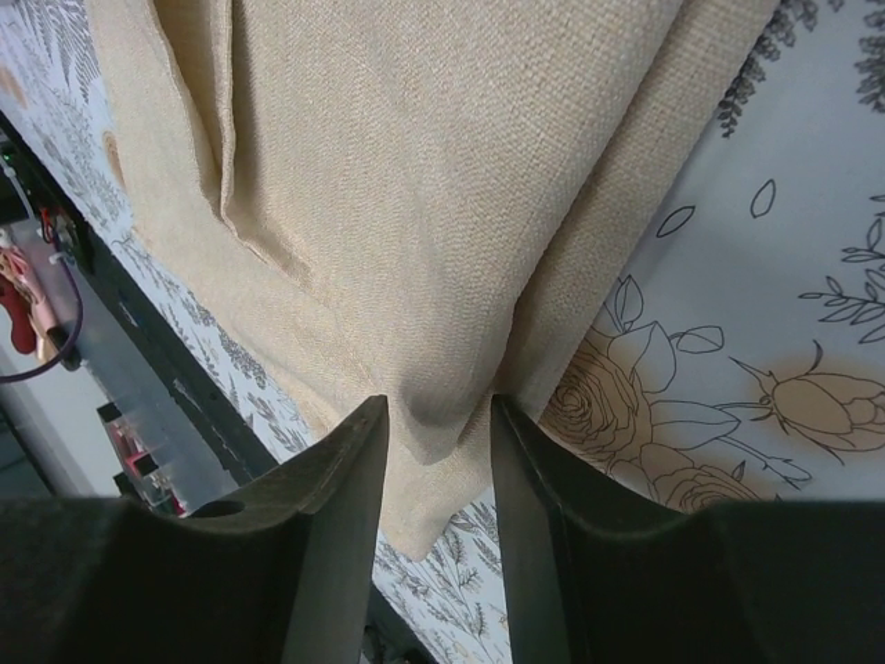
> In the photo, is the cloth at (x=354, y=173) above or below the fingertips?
Above.
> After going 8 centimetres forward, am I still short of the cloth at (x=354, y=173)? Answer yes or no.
No.
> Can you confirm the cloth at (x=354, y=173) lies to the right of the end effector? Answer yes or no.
No.
